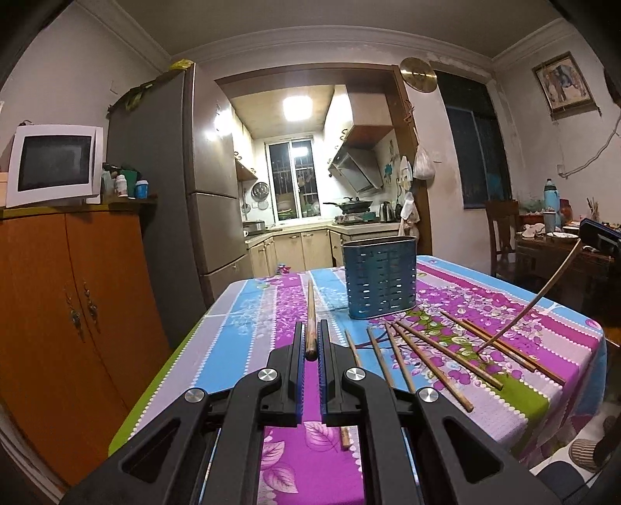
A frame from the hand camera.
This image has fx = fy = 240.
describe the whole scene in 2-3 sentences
A table with a striped, flowered cloth fills the foreground, with loose wooden sticks and a dark slotted basket on it and black gripper jaws reaching in. A tall grey fridge and a wooden cabinet with a white microwave on top stand on the left. Behind is a small lit kitchen with a window and a range hood, and a framed picture hangs on the right wall.

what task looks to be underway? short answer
It looks like picking up the loose wooden sticks, probably to put them in the slotted basket.

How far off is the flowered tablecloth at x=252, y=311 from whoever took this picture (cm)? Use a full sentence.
The photo places the flowered tablecloth at x=252, y=311 at a depth of 55 centimetres.

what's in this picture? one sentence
A black two-jaw gripper reaches over a table with a colourful flowered cloth, where chopstick-like wooden sticks lie around a dark blue slotted basket, with a kitchen behind.

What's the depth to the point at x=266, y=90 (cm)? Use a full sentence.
The camera is separated from the point at x=266, y=90 by 157 centimetres.

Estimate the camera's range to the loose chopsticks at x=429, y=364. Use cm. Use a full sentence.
The loose chopsticks at x=429, y=364 have a depth from the camera of 26 centimetres.

